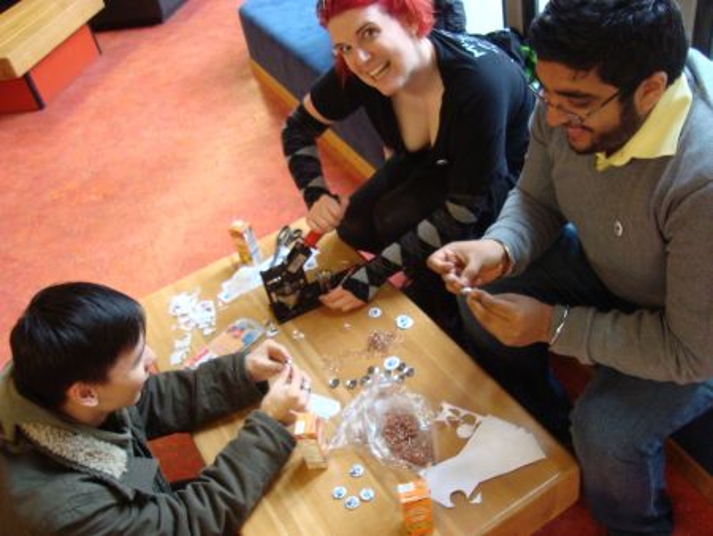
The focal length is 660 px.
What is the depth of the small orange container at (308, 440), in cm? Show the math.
Edges: (304, 411), (314, 469)
True span ≈ 9.9 cm
Span in the image = √((314 - 304)² + (469 - 411)²) = 59 px
Distance = focal length × true span / span in the image = 660 × 9.9 / 59 = 110.7 cm
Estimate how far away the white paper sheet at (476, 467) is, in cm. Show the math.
Edges: (429, 490), (533, 434)
True span ≈ 20.0 cm
Span in the image = √((533 - 429)² + (490 - 434)²) = 118 px
Distance = focal length × true span / span in the image = 660 × 20.0 / 118 = 111.9 cm
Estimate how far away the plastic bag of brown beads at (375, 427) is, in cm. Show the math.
Edges: (334, 431), (435, 458)
True span ≈ 19.2 cm
Span in the image = √((435 - 334)² + (458 - 431)²) = 105 px
Distance = focal length × true span / span in the image = 660 × 19.2 / 105 = 120.7 cm
